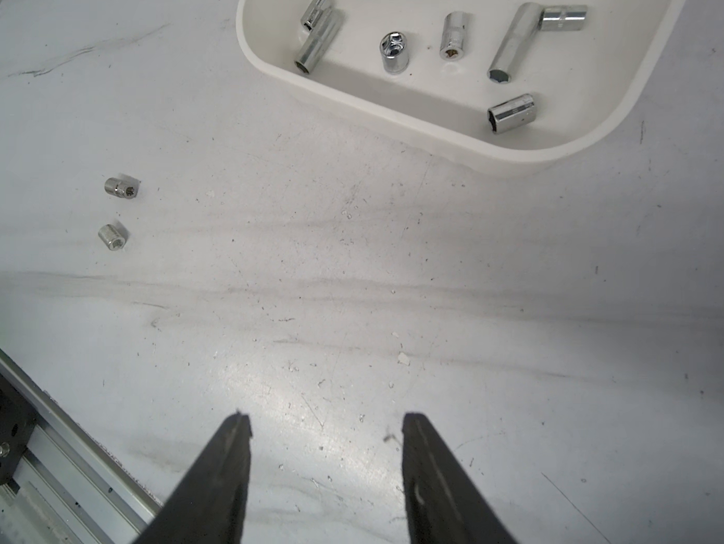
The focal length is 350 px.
1. Estimate the sideways and vertical offset of the storage box at pixel (379, 109) from the gripper's line of sight. Measure in cm. Spell it out.
three centimetres right; six centimetres up
2. How far does the hand have to reach forward to get level with the storage box at pixel (379, 109) (cm)? Spell it out.
fifteen centimetres
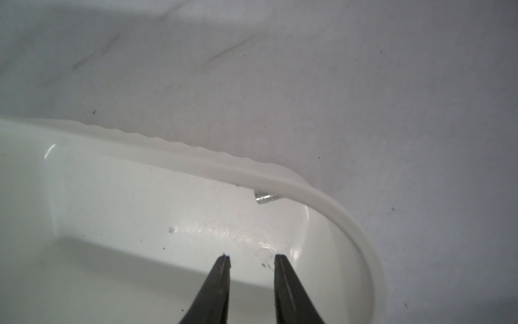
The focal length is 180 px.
3. How far does the hand have to reach forward to get level with the small socket at pixel (264, 198) (cm)? Spell it out.
four centimetres
